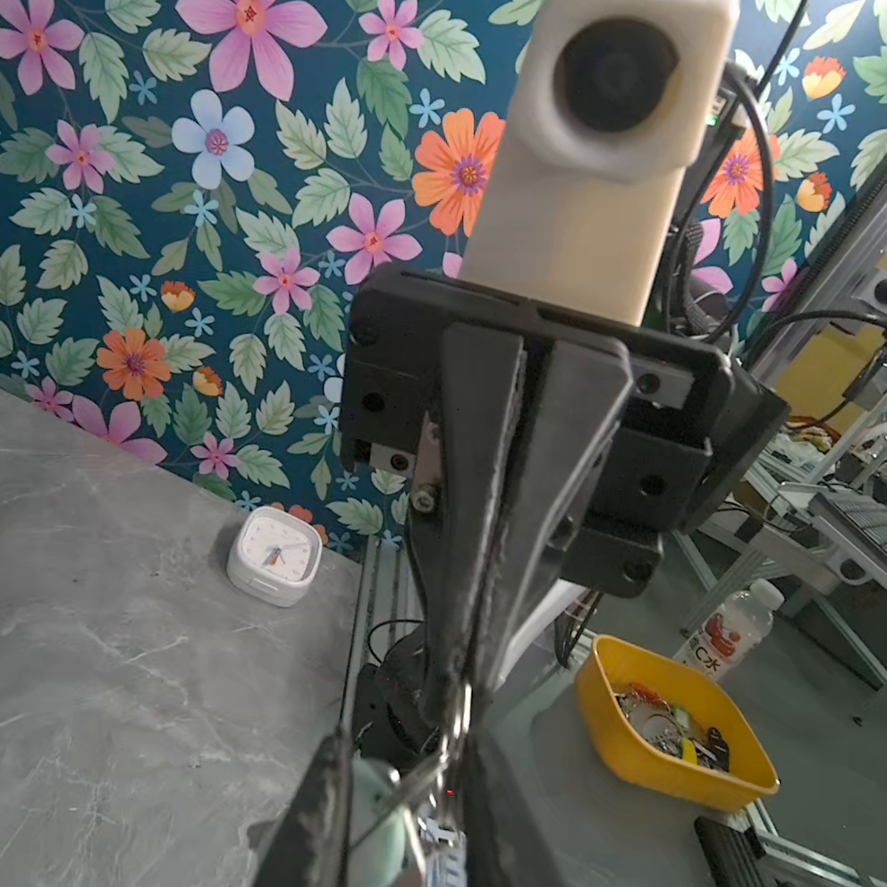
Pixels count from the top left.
width of the white alarm clock at (277, 549), in centimetres? Reply in plain English. About 9.1 cm across.
Depth of the white alarm clock at (277, 549) from the viewer, in centimetres? Reply in plain English. It's 64.3 cm away.
Judging from the image, how far is the white alarm clock at (277, 549) from the yellow bin at (604, 721), in centimetres? Reply in plain English. My estimate is 41.1 cm.
